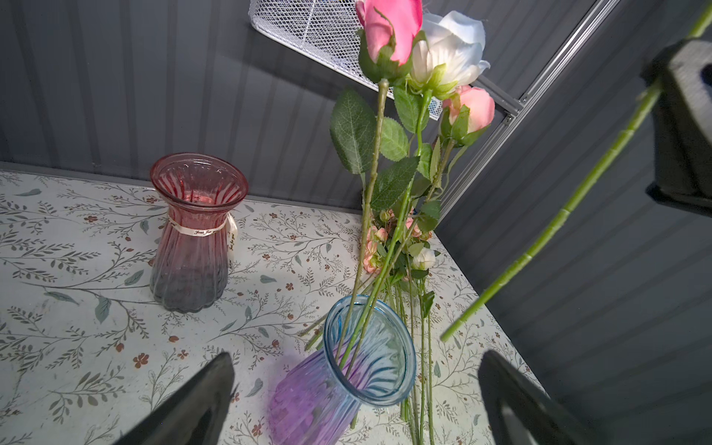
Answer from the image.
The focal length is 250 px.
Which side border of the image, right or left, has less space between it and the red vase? left
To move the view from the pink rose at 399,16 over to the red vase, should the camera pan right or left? left
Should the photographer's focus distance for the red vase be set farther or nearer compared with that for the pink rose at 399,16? farther
